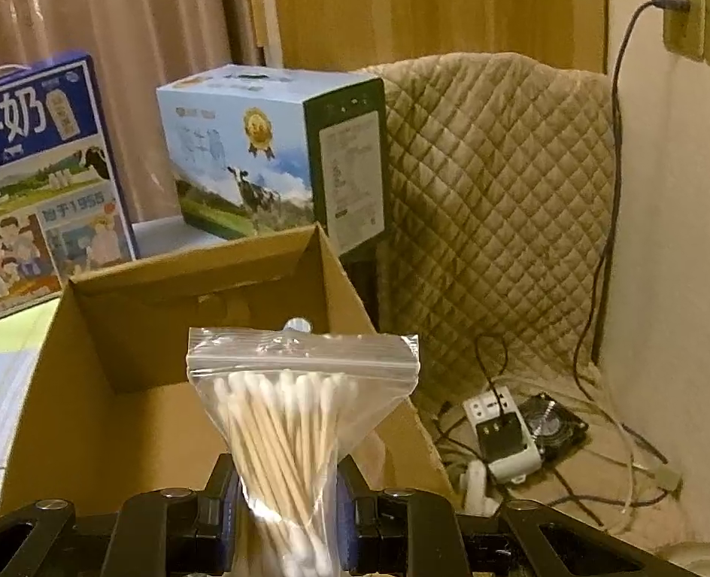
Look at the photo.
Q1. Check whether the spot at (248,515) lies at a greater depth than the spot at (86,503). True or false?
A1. False.

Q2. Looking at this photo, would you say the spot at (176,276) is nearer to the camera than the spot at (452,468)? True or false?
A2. True.

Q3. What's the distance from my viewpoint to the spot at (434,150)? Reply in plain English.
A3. The spot at (434,150) is at a depth of 76.0 cm.

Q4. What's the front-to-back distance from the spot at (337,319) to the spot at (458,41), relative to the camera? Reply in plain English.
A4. The depth of the spot at (458,41) minus the depth of the spot at (337,319) comes out to 29.6 cm.

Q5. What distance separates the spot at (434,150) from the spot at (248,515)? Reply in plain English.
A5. The real-world distance between the spot at (434,150) and the spot at (248,515) is approximately 69.7 cm.

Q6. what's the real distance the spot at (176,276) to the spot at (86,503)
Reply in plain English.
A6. The spot at (176,276) and the spot at (86,503) are 19.2 cm apart.

